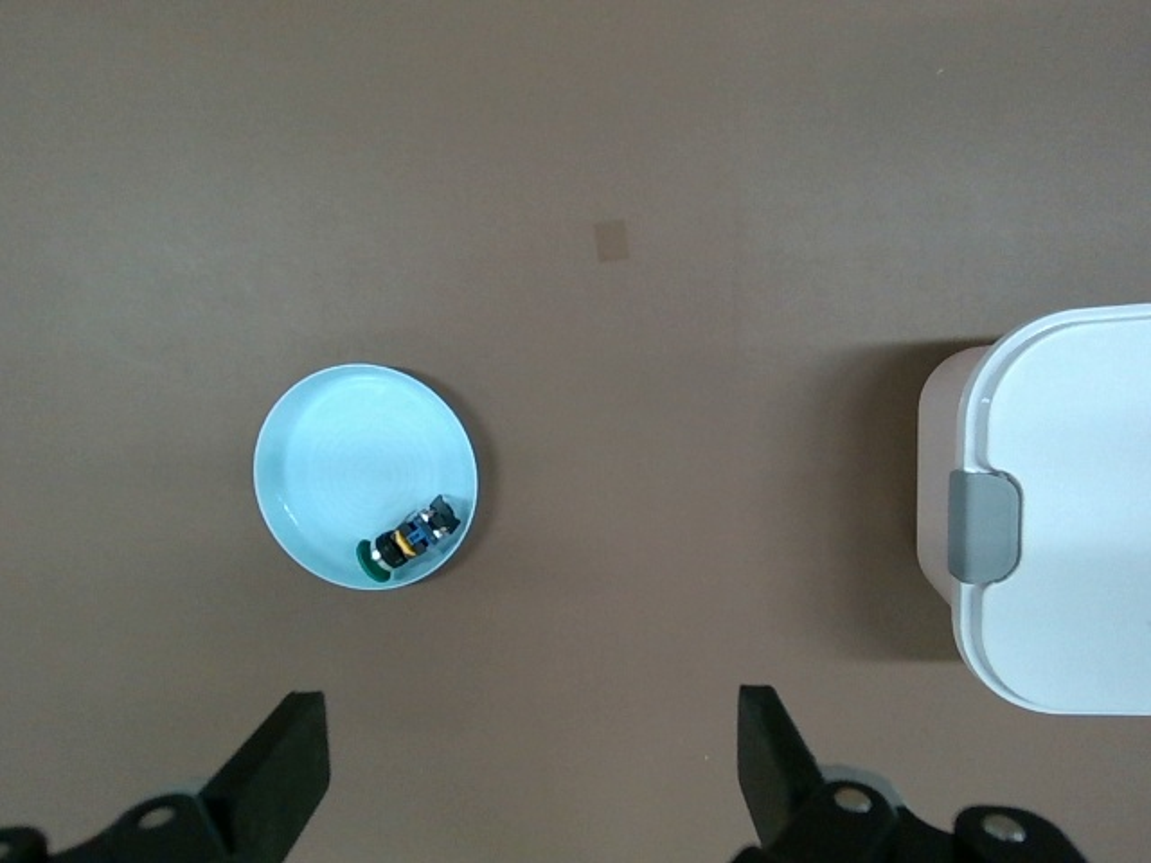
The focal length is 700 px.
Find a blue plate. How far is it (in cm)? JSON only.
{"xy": [356, 448], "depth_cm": 56.9}
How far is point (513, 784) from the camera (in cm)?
60.4
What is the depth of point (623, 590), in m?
0.571
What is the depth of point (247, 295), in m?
0.560
